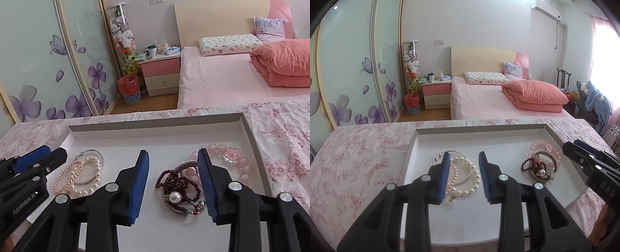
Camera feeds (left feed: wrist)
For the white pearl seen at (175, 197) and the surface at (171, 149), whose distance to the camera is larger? the surface at (171, 149)
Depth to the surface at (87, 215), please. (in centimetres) approx. 7.1 centimetres
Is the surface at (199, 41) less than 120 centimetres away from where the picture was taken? nope
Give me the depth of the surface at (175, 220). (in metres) approx. 0.170 metres
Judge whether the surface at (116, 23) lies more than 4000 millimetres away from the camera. nope
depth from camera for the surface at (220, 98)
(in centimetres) approx. 91.8 centimetres
